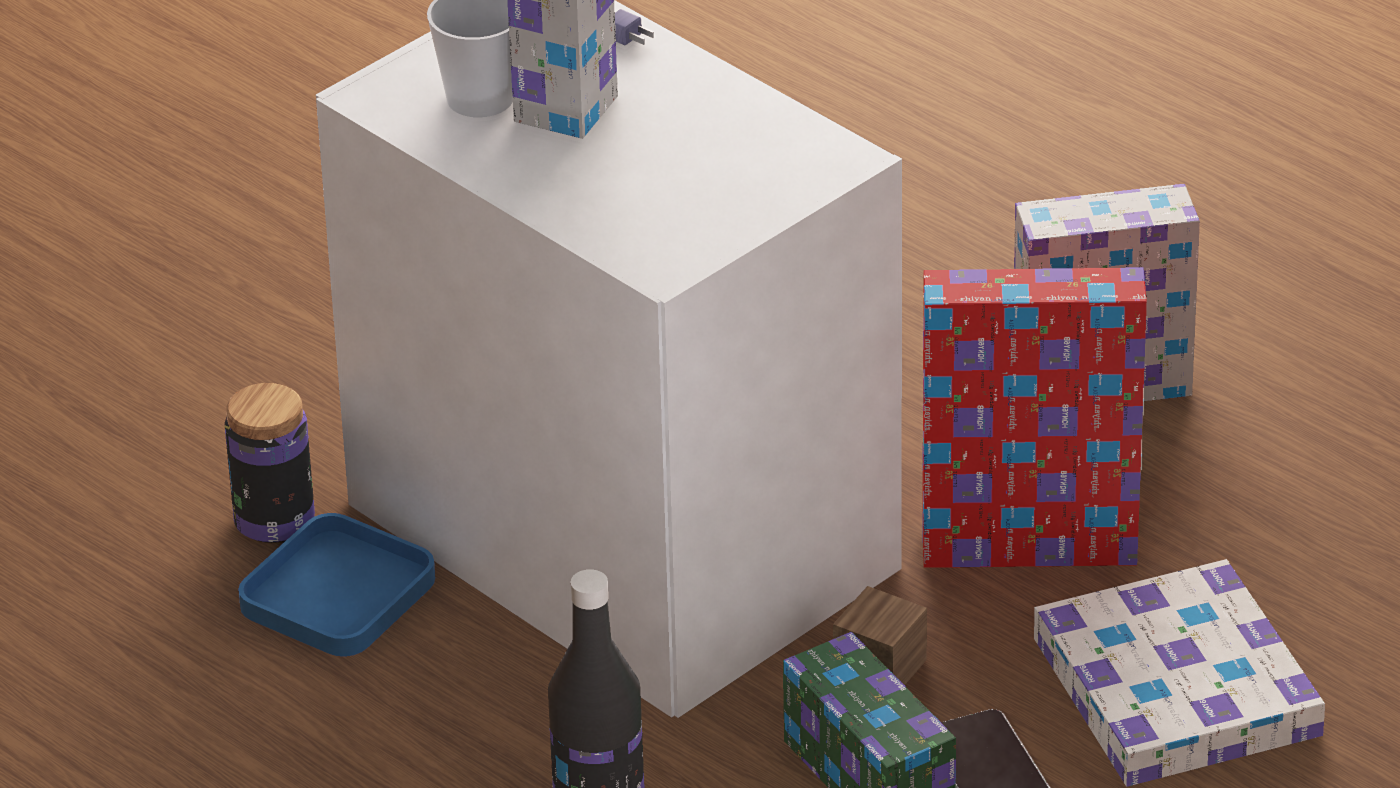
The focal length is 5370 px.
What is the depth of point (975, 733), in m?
4.608
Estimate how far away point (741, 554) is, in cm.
460.6
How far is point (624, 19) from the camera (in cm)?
466.2
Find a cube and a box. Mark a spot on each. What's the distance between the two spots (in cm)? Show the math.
Cube: pixel (888, 630), depth ≈ 463.9 cm
Box: pixel (1032, 416), depth ≈ 469.0 cm
Offset in the image plane ≈ 22.5 cm
Depth offset = 469.0 - 463.9 = 5.1 cm
Distance = sqrt(offset in the image plane^2 + depth offset^2) = sqrt(22.5^2 + 5.1^2) = 23.1 cm
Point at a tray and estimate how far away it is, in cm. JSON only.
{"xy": [337, 584], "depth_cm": 479.3}
